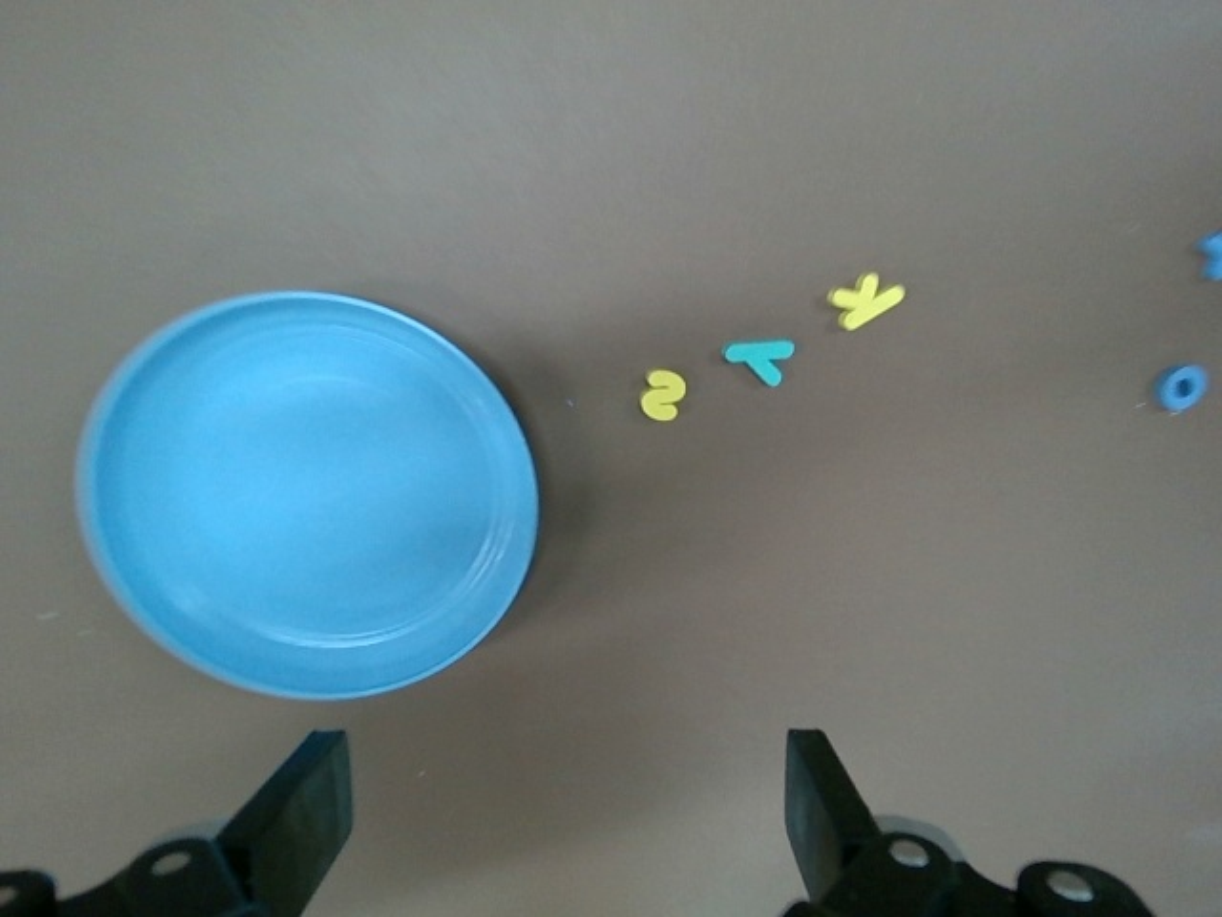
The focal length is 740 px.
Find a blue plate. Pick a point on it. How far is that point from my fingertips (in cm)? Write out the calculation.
Where the fingertips would meet: pixel (570, 746), depth ≈ 16.4 cm
Blue plate: pixel (308, 491), depth ≈ 34.9 cm
Ahead = object depth − fingertip depth = 34.9 − 16.4 = 18.5 cm
Right of the fingertips ≈ -13.5 cm
Down from the fingertips ≈ -5.0 cm
Total distance = √(ahead² + right² + down²) = √(18.5² + (-13.5)² + (-5.0)²) = 23.4 cm
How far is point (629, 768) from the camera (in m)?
0.429
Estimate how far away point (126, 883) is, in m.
0.099
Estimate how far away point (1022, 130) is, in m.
0.360
